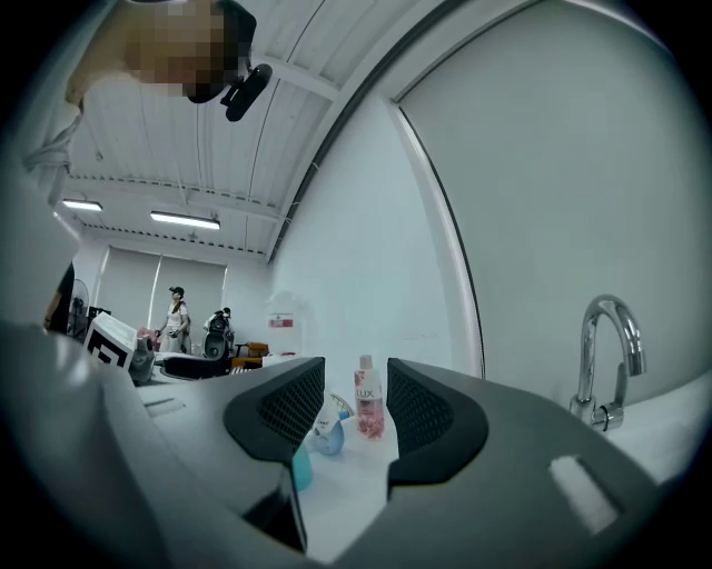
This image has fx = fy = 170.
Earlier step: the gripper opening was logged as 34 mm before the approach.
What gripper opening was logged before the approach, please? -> 34 mm
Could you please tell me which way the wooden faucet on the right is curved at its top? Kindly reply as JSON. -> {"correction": "The faucet on the right is not wooden; it looks like shiny, chrome-coloured metal.", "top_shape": "It arches over and curves downward toward the right."}
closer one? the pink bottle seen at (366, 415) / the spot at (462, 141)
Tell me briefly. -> The pink bottle seen at (366, 415) is nearer the lens.
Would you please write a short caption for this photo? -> Gripper facing toiletries in a white room
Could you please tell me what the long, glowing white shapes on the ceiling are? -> They are ceiling lights.
